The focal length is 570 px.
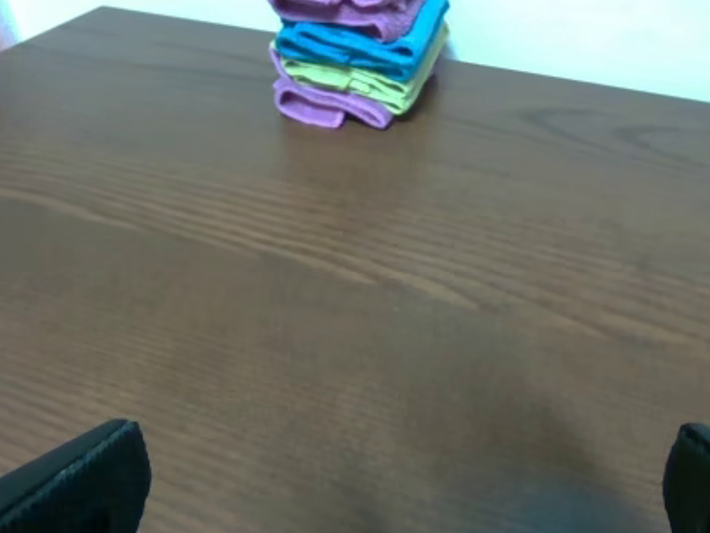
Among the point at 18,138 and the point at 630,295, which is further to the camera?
the point at 18,138

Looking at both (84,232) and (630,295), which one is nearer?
(630,295)

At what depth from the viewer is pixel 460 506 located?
0.239 metres

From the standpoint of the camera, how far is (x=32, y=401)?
0.282 m

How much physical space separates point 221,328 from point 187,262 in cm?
6.2

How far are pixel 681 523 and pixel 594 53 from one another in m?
0.571

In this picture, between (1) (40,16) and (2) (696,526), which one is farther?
(1) (40,16)

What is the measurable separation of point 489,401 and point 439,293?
77mm

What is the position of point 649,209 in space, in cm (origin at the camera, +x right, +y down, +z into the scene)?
(21.6, -4.1, 39.4)

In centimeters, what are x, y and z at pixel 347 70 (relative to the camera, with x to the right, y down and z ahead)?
(-0.6, -16.0, 46.1)

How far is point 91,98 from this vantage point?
51.4 centimetres

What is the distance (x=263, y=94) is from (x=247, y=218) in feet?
0.607

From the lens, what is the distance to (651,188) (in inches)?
16.28

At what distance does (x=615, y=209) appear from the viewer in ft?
1.294

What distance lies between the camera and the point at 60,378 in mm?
292

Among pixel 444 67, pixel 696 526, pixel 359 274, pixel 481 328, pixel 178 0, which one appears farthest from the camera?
pixel 178 0

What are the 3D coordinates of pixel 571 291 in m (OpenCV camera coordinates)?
(0.131, 0.015, 0.332)

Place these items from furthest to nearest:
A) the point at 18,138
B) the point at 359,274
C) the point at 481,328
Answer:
the point at 18,138 → the point at 359,274 → the point at 481,328

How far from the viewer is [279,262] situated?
35.3 centimetres

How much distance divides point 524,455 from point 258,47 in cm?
50.4

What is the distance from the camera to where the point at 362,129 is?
0.478 m

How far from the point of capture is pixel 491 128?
48.0 cm

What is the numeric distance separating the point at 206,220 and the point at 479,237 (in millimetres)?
182
